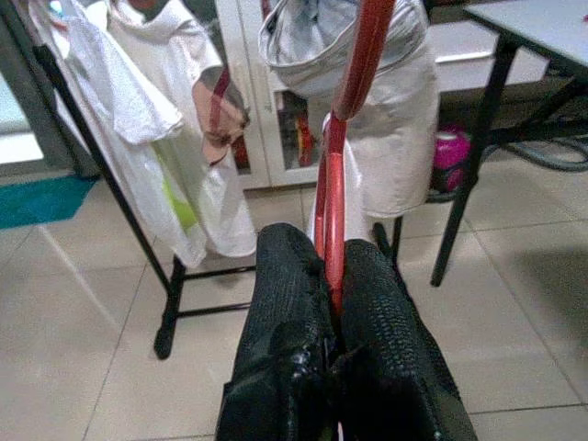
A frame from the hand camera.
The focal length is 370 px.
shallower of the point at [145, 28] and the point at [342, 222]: point at [342, 222]
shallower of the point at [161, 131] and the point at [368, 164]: point at [161, 131]
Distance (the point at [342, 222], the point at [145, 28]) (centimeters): 68
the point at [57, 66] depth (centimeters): 67
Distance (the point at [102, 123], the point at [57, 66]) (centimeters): 12
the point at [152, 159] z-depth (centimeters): 71
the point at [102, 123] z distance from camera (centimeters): 74
